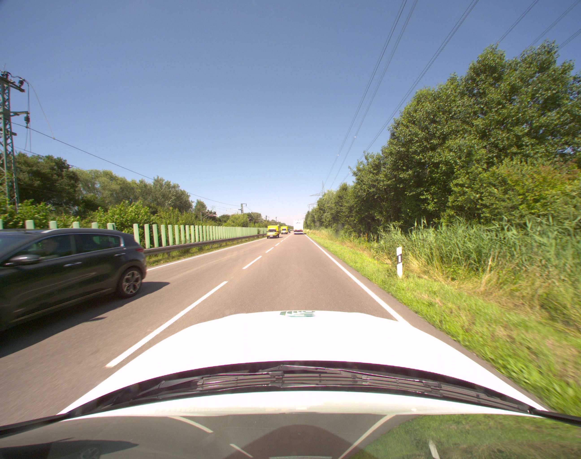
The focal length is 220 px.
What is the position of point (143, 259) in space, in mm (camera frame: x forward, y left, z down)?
(5612, 3906, 798)

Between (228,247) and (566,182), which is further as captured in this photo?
(228,247)

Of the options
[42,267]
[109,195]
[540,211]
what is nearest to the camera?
[42,267]

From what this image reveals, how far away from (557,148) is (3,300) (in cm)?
1478

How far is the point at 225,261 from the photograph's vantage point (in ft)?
35.5

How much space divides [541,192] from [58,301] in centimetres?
1194

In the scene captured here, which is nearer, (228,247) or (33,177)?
(228,247)

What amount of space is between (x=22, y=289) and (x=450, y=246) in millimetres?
9607

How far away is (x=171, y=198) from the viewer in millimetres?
68843

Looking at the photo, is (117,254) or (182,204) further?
(182,204)

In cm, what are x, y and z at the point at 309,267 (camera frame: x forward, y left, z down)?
(861, -60, 153)

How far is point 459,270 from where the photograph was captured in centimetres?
623

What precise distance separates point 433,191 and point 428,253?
496 cm

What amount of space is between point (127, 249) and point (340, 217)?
1127 inches

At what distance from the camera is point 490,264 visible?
5.56 metres

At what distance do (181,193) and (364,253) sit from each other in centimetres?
7914

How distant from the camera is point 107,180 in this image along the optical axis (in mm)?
51771

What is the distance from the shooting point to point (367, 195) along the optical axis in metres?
17.5

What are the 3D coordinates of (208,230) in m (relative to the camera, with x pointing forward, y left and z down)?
(18.14, 7.21, 0.20)

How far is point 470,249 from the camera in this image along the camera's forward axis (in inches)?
246

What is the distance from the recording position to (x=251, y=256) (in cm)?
1247

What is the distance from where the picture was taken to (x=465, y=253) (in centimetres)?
654

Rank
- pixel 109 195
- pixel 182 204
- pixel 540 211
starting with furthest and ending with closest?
pixel 182 204 → pixel 109 195 → pixel 540 211
